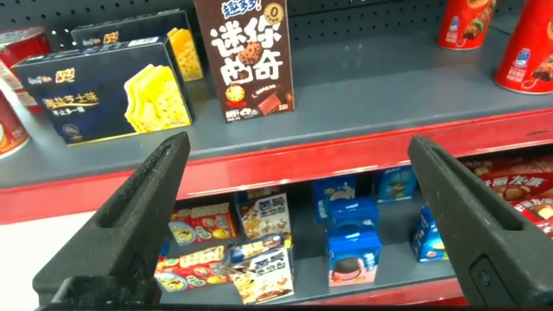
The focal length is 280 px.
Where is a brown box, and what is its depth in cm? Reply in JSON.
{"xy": [243, 24], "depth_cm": 27.4}
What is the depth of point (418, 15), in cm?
49.7
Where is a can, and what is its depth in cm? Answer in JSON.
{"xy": [469, 13], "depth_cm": 38.7}
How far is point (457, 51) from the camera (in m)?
0.428
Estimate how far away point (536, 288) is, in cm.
6.1
